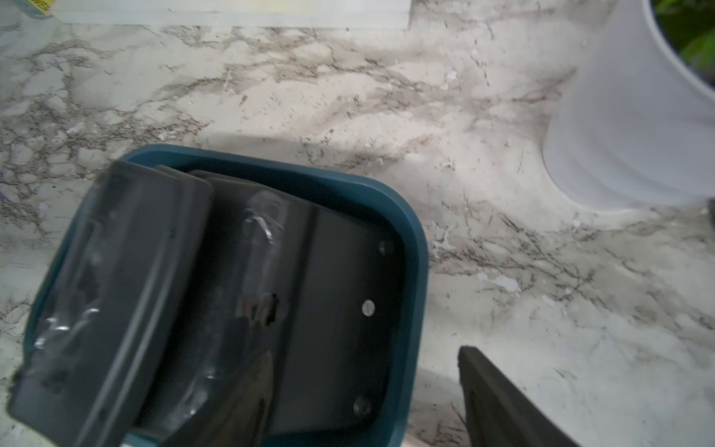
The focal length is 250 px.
Need depth of the spot at pixel (427, 130) from the camera. In centimetres, please. Answer in JSON.
Answer:
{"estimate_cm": 23.6}
Work out how far the spot at pixel (270, 236) is from the spot at pixel (498, 278). In centimetres, please. Answer in JSON.
Answer:
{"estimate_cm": 17.4}
How far away does the spot at pixel (269, 270) sit from the point where this was shot in centimetres? Answer in JSON.
Answer:
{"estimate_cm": 12.0}
checking depth order, the spot at pixel (270, 236) or the spot at pixel (545, 119) nearer the camera? Answer in JSON.
Answer:
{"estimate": "spot at pixel (270, 236)"}
How far is the spot at pixel (498, 278) from me, looking through this camera in centimetres? Answer in JSON.
Answer:
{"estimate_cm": 19.6}
Tell me the distance from the camera to the spot at pixel (428, 187). In centimetres, please. Answer in JSON.
Answer:
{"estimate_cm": 22.2}
How far into the scene is the spot at pixel (504, 119), counting from the camera in centimetres? Answer in JSON.
Answer:
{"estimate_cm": 23.1}
Based on this photo, what's the distance between the spot at pixel (504, 119) and the spot at pixel (545, 119) in centimetres? Answer in JSON.
Answer:
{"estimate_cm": 3.5}
